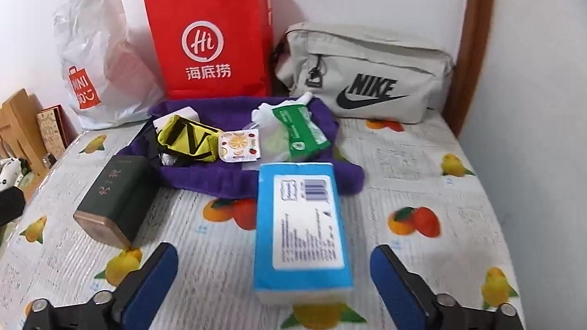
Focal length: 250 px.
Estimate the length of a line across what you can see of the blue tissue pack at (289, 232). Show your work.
Physical span ≈ 8.6 cm
Opposite edges: (256, 233), (343, 232)
Span in the image = √((343 − 256)² + (233 − 232)²) = 87 px
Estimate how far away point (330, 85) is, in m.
0.440
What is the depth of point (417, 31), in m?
0.458
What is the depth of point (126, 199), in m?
0.281
